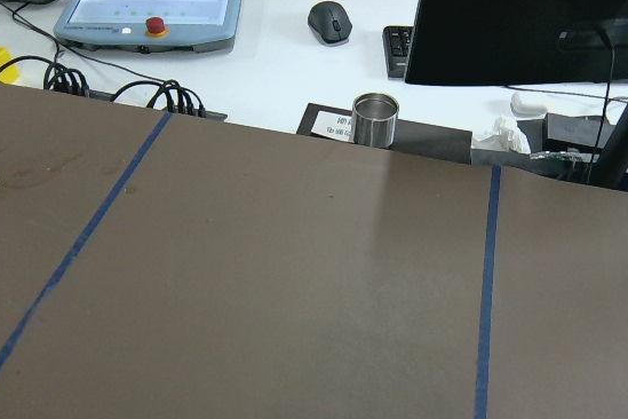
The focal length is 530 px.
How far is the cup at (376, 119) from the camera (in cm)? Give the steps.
True size ≈ 5.5 cm
Edge pixels: (351, 116), (395, 122)
Size in pixels = sqrt((395 - 351)^2 + (122 - 116)^2) = 44 px
Depth = focal length * true size / size in pixels = 530 * 5.5 / 44 = 66.2 cm
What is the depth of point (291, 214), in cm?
55.4
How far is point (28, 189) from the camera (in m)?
0.557
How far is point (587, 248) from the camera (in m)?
0.547
